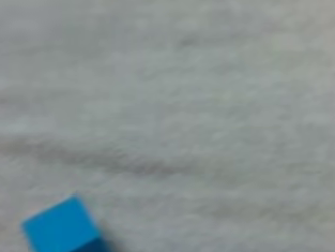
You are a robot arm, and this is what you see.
> Could you tell me how far apart the blue cube at (72, 247) and the spot at (177, 149) really are?
Options: 0.220m | 0.121m
0.121m
> The spot at (177, 149) nearer to the lens than the blue cube at (72, 247)?
Options: No | Yes
No
> How far away from the viewer does the spot at (167, 120) sit?
Options: 1.286m | 0.795m | 0.491m
0.491m
> Tell me how far into the scene the spot at (155, 167) sits, measured from the camera.
Options: 0.460m | 0.798m
0.460m
